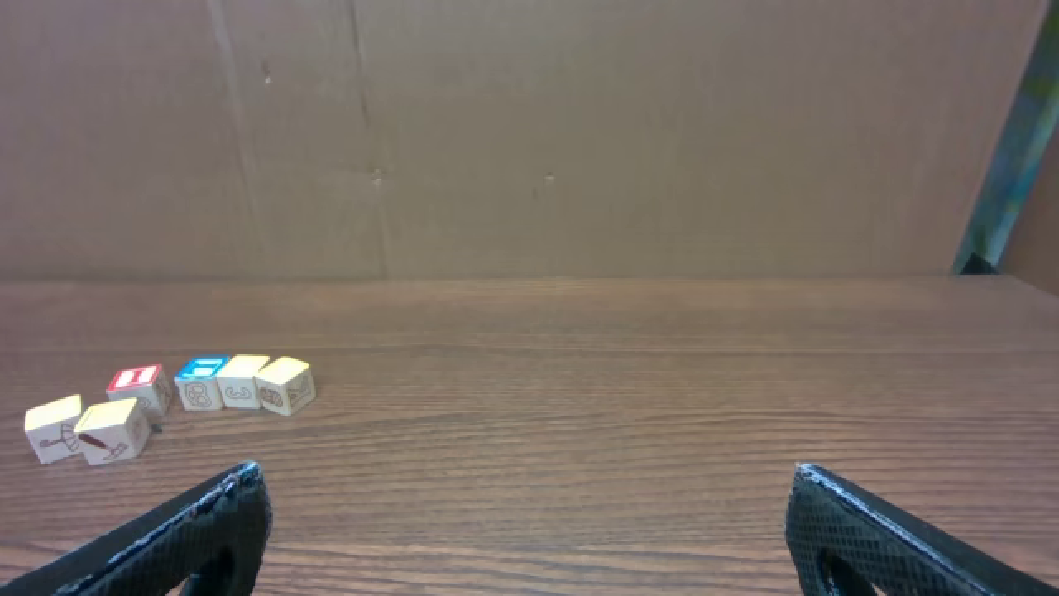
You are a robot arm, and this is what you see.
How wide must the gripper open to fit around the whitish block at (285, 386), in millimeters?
Just about 41 millimeters.

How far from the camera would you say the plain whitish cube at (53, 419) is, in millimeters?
About 362 millimeters.

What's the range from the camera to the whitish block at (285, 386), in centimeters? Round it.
About 40 centimeters from the camera.

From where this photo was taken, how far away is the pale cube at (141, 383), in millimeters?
Depth: 399 millimeters.

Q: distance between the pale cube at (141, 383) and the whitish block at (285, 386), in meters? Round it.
Approximately 0.11 meters.

